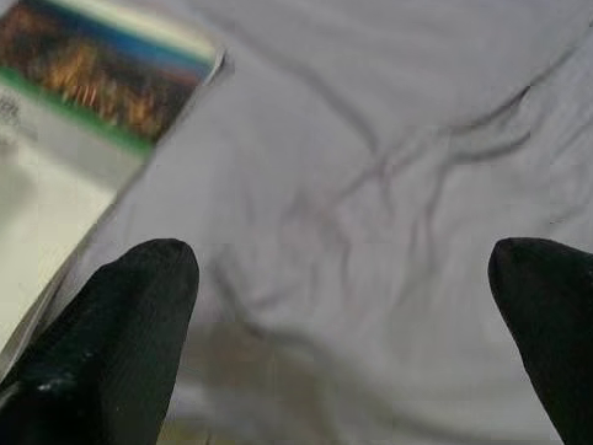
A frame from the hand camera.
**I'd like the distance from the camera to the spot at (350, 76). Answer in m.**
Roughly 0.367m from the viewpoint.

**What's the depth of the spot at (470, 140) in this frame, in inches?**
12.0in.

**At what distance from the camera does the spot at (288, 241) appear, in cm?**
About 27.8cm.

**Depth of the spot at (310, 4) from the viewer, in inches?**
It's roughly 16.1in from the lens.

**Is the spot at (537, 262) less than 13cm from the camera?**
yep

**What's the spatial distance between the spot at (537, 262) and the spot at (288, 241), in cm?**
My estimate is 19.8cm.

